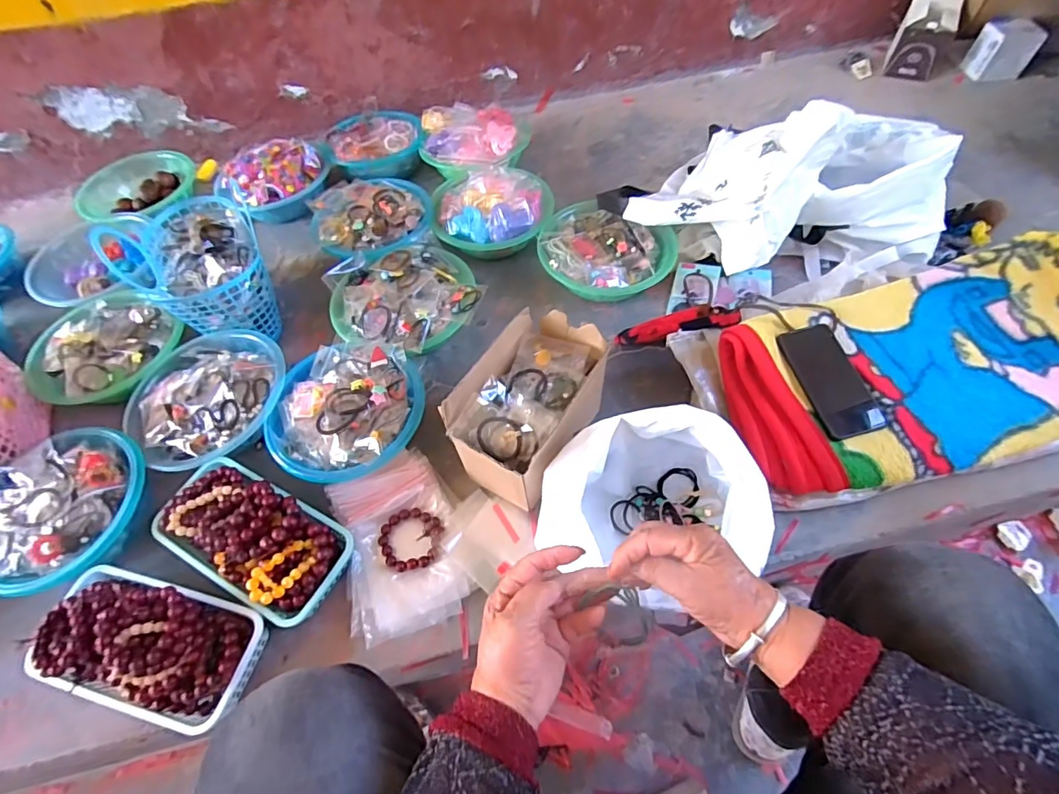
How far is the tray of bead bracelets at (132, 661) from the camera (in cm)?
57.1
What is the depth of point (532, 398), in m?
0.590
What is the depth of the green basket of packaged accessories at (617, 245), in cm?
88.7
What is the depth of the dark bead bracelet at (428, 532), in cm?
65.8
